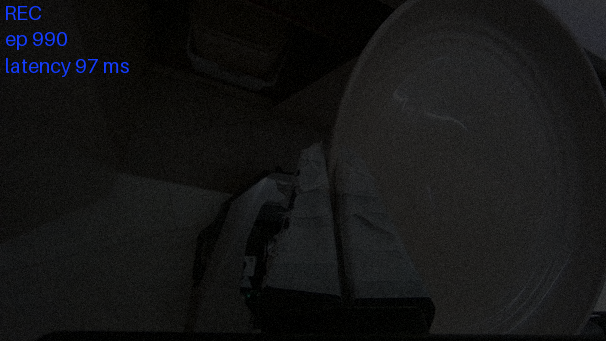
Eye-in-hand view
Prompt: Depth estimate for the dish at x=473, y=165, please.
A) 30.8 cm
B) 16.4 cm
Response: B) 16.4 cm

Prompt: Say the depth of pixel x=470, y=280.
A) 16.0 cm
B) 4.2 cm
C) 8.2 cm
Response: A) 16.0 cm

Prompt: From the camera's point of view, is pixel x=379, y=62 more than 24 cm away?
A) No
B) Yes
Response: A) No

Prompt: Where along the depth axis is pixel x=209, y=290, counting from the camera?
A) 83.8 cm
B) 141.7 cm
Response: A) 83.8 cm

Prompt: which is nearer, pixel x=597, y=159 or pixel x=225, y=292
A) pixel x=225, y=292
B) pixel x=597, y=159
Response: B) pixel x=597, y=159

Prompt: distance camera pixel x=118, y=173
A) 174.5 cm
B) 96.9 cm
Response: B) 96.9 cm

